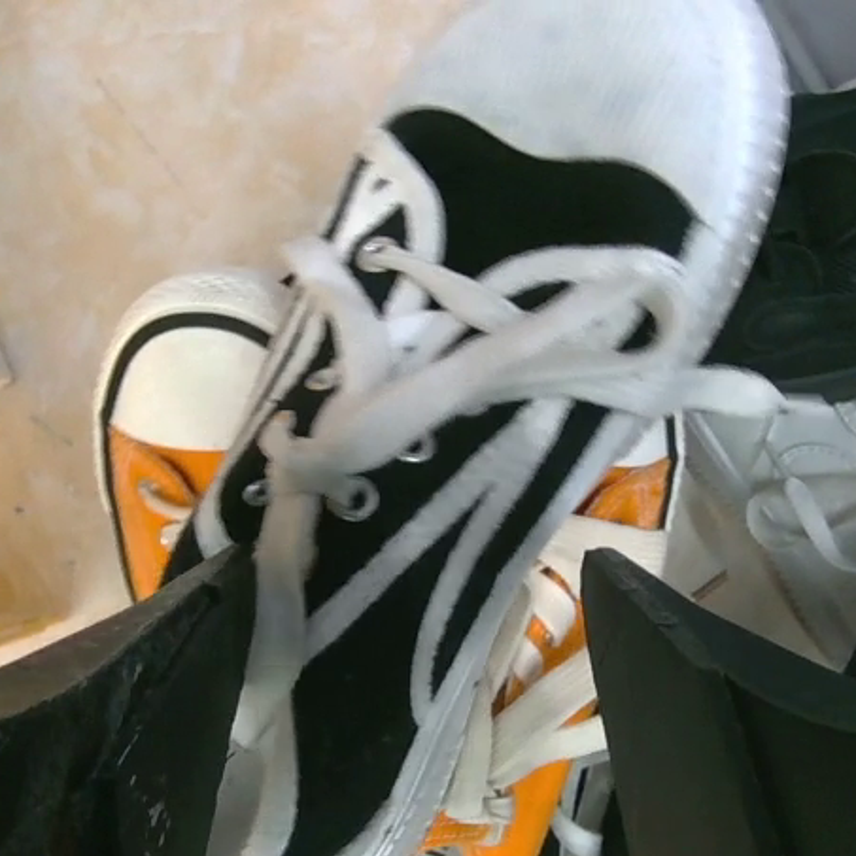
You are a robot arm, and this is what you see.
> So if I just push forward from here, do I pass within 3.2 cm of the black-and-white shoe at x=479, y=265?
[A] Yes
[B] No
[B] No
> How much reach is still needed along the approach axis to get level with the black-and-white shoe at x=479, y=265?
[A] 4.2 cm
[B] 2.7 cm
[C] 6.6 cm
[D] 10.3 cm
[A] 4.2 cm
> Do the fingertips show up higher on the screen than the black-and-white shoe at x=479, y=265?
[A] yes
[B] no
[B] no
